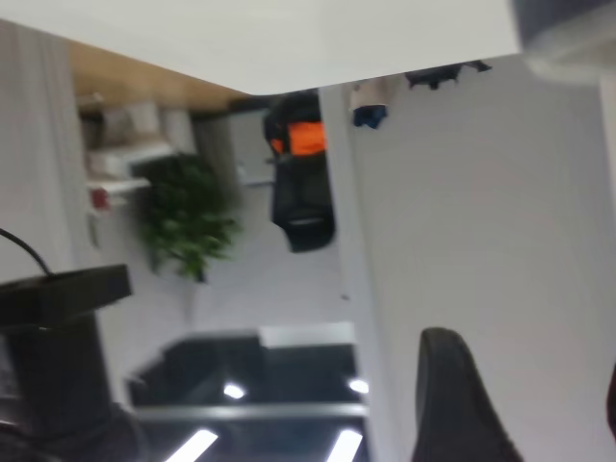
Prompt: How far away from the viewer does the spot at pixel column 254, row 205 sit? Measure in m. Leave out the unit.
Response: 4.40

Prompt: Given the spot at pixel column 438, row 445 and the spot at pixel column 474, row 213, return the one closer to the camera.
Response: spot at pixel column 438, row 445

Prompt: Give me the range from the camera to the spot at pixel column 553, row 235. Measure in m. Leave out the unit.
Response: 1.33

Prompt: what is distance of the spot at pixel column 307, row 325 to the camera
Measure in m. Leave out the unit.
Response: 4.34

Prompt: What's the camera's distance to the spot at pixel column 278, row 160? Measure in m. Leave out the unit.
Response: 3.26

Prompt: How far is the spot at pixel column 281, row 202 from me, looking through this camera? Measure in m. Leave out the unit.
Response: 3.29

